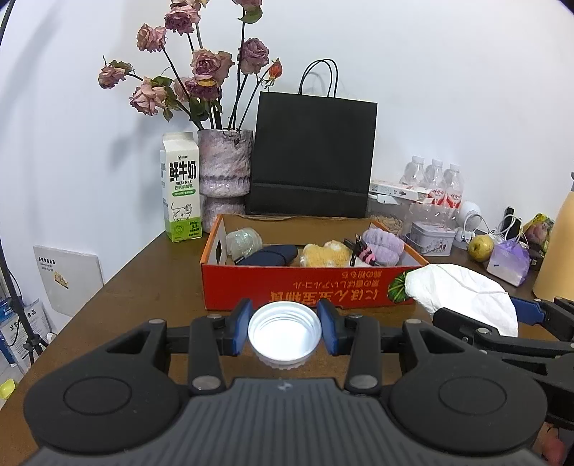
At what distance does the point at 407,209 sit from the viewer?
573mm

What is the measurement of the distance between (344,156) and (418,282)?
40.8 centimetres

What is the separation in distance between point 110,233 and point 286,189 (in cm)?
59.5

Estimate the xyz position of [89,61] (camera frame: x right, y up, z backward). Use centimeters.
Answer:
(-61.4, 55.5, -52.2)

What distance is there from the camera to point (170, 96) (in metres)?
0.45

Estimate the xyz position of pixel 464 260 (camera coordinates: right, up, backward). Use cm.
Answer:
(44.7, -5.2, -56.2)

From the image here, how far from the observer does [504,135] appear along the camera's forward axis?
0.58 m

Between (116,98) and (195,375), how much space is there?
82.4cm

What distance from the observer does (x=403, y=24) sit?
492 millimetres

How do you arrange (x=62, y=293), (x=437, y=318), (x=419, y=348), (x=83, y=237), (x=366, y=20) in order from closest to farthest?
(x=419, y=348)
(x=437, y=318)
(x=366, y=20)
(x=83, y=237)
(x=62, y=293)

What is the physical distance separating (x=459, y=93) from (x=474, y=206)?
12.82 inches

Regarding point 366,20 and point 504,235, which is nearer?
point 366,20

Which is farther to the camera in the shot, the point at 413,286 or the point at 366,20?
the point at 366,20

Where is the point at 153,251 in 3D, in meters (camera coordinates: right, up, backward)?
(-0.266, -0.025, -0.493)

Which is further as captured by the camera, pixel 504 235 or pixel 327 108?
pixel 504 235

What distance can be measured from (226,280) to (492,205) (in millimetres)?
818

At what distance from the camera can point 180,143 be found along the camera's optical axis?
0.50 metres

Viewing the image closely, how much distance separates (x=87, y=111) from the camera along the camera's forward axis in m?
0.58

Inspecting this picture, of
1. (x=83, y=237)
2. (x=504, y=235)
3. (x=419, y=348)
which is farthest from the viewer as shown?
(x=83, y=237)

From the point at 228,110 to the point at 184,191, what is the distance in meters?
0.24

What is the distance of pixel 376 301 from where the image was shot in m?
0.37

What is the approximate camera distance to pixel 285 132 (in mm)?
523

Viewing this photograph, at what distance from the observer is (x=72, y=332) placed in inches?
9.88
